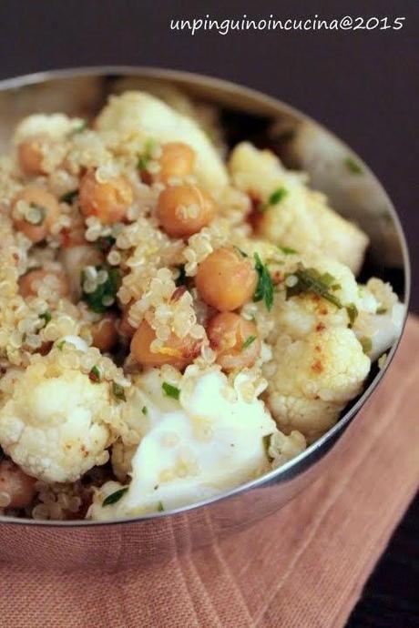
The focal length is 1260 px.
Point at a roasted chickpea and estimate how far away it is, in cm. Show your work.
Pixel: (168, 351)
Edges: (131, 343), (197, 354)
Apparent span = √((197 − 131)² + (354 − 343)²) = 67 px
True span ≈ 1.1 cm
Distance from the camera = focal length × true span / apparent span = 1260 × 1.1 / 67 = 20.7 cm
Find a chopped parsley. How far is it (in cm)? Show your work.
Pixel: (263, 284)
Edges: (258, 253), (268, 310)
Apparent span = √((268 − 258)² + (310 − 253)²) = 58 px
True span ≈ 1.0 cm
Distance from the camera = focal length × true span / apparent span = 1260 × 1.0 / 58 = 21.7 cm
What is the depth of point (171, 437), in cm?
20.2
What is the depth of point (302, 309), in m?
0.219
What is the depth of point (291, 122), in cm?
26.1
